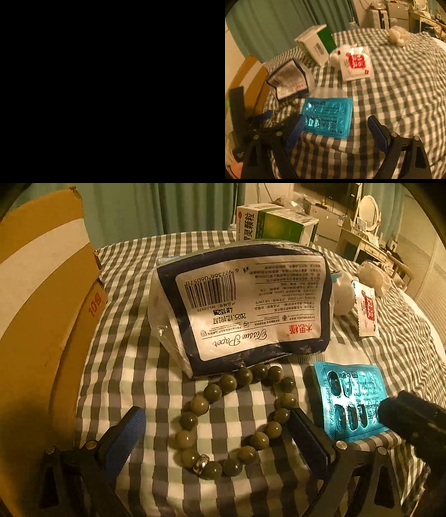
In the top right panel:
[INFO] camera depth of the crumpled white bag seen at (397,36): 16 centimetres
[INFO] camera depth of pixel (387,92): 13 centimetres
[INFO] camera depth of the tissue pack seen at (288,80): 18 centimetres
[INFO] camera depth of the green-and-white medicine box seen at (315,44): 19 centimetres
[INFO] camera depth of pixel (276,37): 75 centimetres
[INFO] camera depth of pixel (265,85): 24 centimetres
